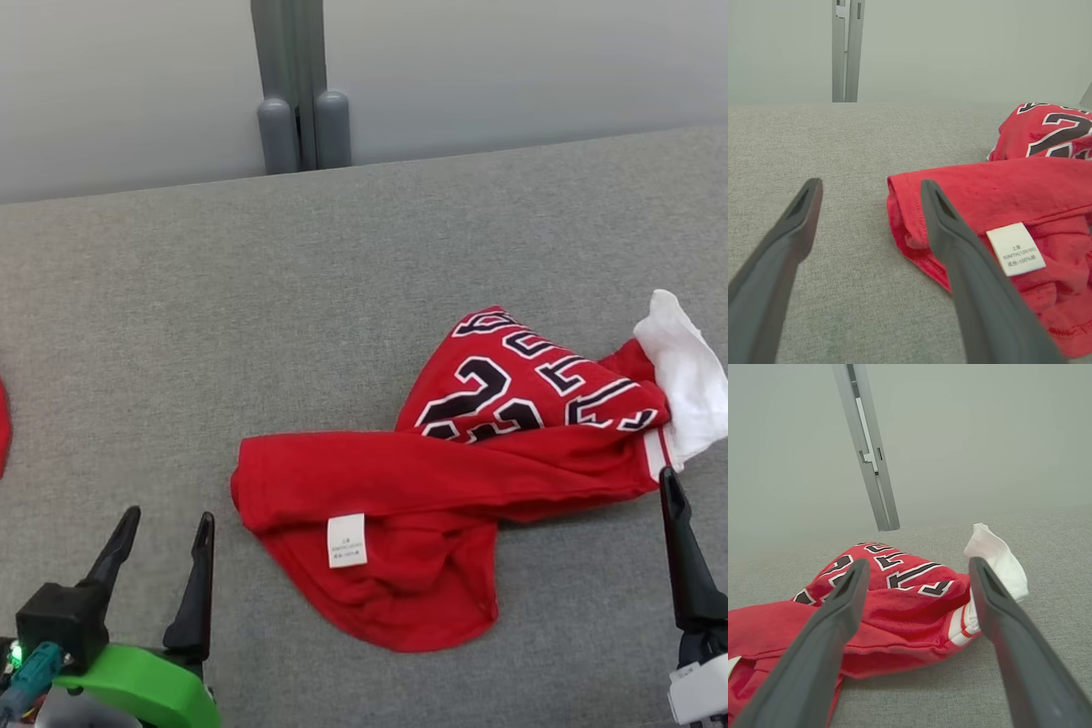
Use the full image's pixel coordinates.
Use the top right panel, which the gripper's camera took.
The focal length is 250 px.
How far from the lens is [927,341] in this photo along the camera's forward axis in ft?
0.519

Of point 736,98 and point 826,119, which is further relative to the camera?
point 736,98

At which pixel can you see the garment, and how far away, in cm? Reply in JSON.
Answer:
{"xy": [1026, 202], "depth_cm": 19.0}

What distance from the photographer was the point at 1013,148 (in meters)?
0.244

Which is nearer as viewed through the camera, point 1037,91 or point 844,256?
point 844,256

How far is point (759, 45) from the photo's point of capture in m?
0.523

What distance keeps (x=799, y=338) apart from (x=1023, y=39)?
962 millimetres

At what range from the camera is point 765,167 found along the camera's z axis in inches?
9.02

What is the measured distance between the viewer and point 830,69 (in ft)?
2.064

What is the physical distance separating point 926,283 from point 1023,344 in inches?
5.18

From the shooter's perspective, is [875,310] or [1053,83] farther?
[1053,83]

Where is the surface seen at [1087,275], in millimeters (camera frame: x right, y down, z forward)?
(116, 61, 183)

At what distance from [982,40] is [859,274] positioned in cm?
80.2

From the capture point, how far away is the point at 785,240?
0.069 metres

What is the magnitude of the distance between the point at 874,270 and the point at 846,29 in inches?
24.55

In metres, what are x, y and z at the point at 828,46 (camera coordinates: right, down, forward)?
(-0.206, -0.348, 0.593)

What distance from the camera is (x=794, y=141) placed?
27.4 centimetres

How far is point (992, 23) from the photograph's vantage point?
0.739 metres
